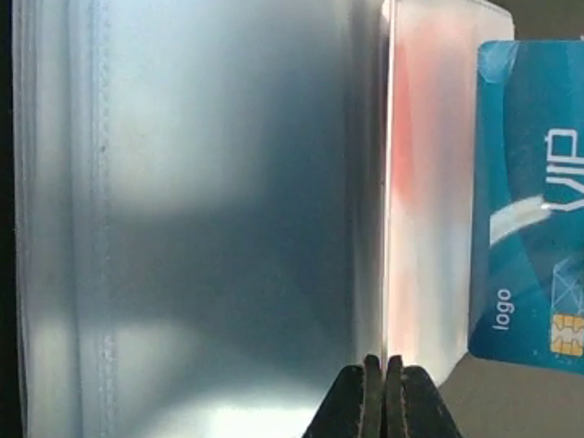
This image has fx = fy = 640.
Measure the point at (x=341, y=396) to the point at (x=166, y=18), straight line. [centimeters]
Close to 6.1 centimeters.
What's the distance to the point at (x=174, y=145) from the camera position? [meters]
Somewhere near 0.100 meters.
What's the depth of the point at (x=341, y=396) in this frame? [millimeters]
Looks like 81 millimeters.
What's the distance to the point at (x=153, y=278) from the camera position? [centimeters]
Around 9.9 centimeters.
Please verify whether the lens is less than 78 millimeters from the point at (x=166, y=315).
nope
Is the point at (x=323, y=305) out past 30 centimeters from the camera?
nope
